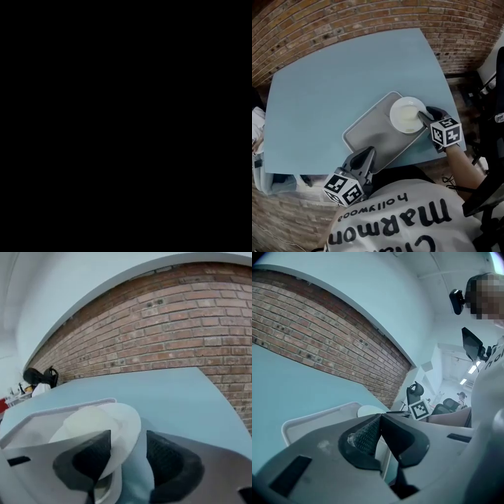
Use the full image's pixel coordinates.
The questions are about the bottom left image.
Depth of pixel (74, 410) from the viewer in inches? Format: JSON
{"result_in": 9.8}
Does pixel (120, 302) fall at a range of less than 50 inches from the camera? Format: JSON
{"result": true}
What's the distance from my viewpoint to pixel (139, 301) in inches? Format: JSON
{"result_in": 22.3}
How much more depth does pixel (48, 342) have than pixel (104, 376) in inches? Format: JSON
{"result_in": 17.9}
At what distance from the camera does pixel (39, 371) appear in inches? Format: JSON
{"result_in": 71.0}
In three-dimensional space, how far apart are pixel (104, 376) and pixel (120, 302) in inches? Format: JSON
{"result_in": 23.5}
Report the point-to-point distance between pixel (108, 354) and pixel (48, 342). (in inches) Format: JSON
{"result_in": 47.9}
